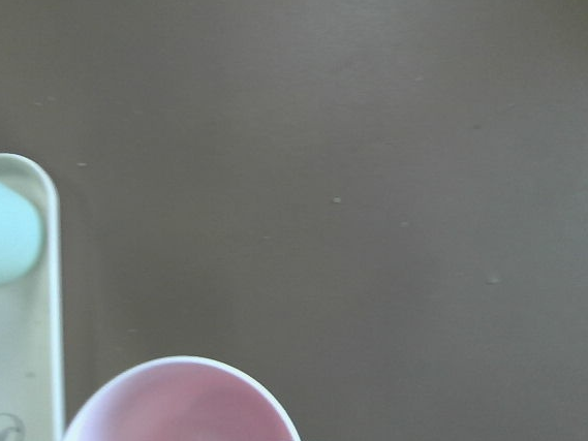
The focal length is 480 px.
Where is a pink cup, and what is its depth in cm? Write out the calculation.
Position in the image: (175, 414)
Edge pixels: (82, 407), (282, 407)
Span in the image = 282 - 82 = 200 px
Real span ~ 7.6 cm
Depth = focal length * real span / span in the image = 480 * 7.6 / 200 = 18.2 cm
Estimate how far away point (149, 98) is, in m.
0.30
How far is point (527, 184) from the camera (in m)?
0.28
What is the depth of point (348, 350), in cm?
26.9
